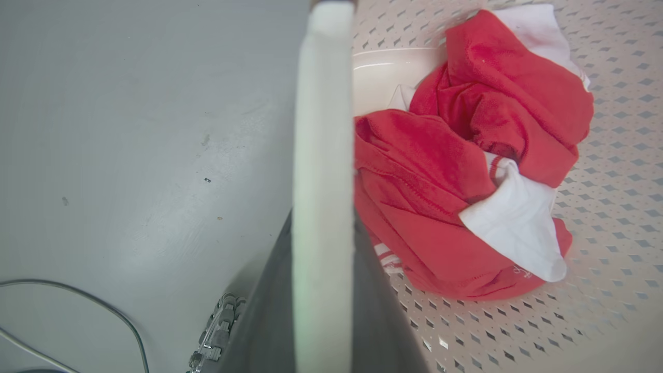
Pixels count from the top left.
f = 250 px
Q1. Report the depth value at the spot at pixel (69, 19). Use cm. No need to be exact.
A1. 33

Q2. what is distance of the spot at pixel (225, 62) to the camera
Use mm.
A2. 350

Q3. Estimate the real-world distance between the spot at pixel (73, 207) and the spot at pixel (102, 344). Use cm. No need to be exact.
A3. 21

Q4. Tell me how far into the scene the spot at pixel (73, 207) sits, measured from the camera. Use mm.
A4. 352

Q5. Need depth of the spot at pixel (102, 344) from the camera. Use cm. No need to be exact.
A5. 35

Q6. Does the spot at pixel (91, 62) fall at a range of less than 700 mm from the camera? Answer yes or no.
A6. yes

